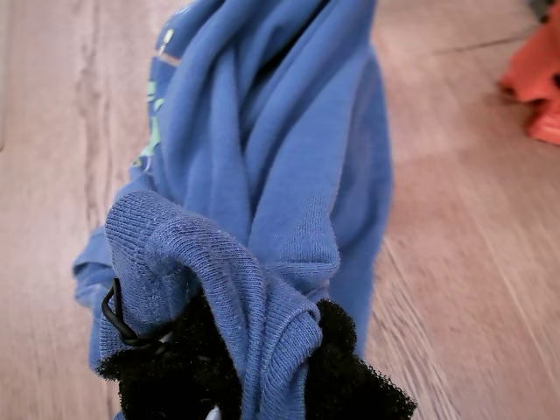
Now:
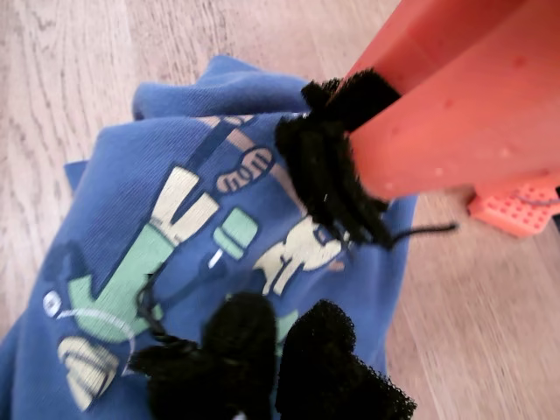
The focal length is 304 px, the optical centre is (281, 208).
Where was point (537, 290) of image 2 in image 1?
out of view
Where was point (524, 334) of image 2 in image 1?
out of view
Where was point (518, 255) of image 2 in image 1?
out of view
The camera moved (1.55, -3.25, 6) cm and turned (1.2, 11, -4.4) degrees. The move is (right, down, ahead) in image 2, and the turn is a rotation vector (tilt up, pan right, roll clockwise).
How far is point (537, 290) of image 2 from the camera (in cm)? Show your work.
Match in image 1: out of view, so can't triangulate
Depth ≈ 21.1 cm
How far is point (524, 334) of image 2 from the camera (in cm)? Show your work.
Match in image 1: out of view, so can't triangulate
Depth ≈ 19.6 cm
